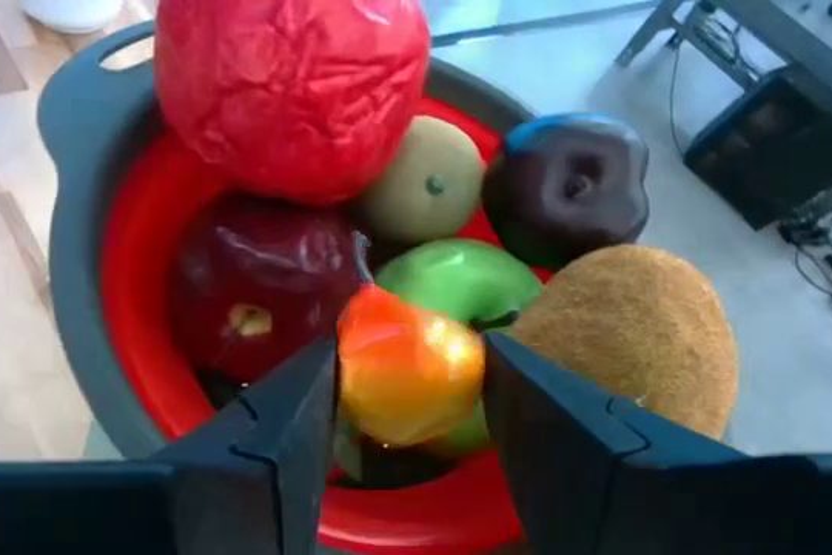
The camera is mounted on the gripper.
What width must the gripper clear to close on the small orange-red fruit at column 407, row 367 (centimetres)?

2.9 cm.

